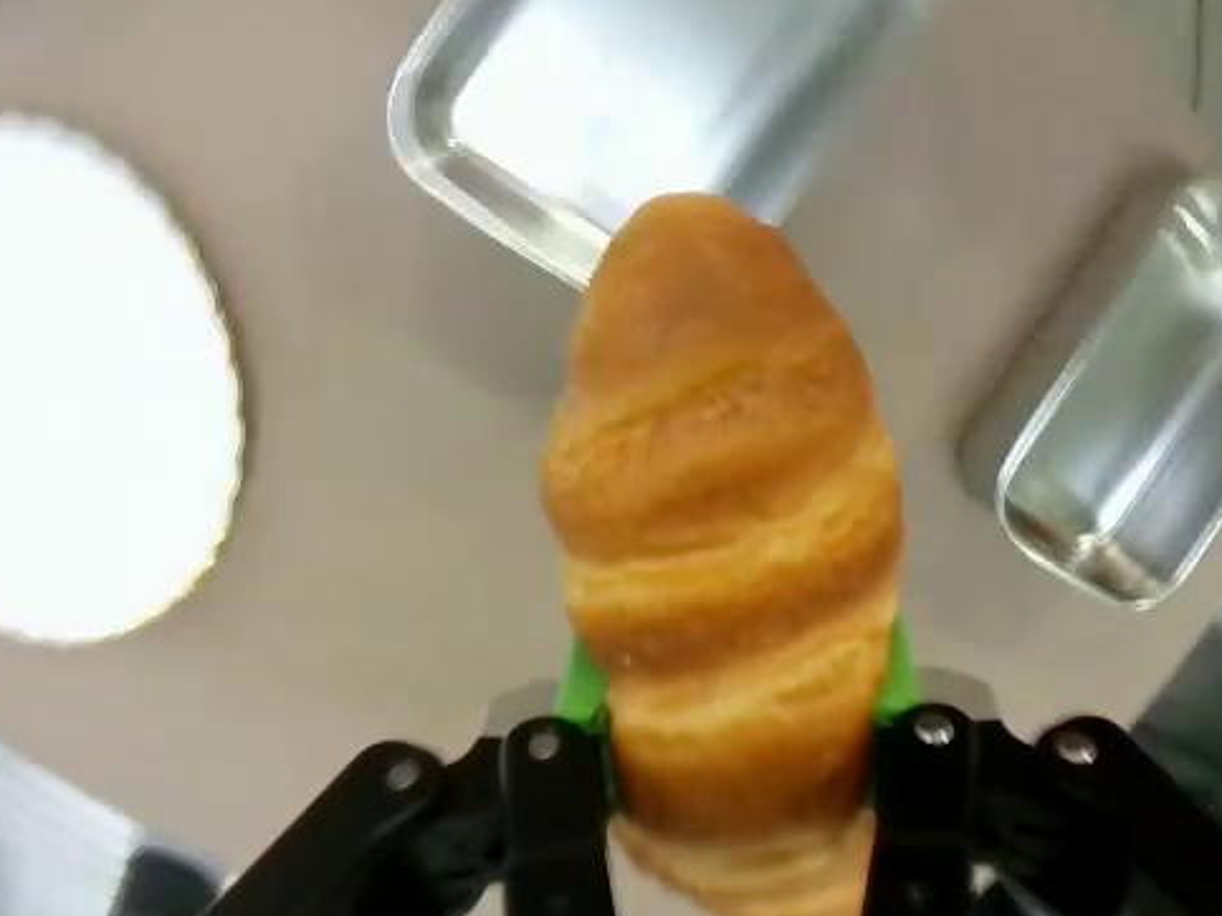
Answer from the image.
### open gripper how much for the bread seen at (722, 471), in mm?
42 mm

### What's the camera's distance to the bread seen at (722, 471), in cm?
10.4 cm

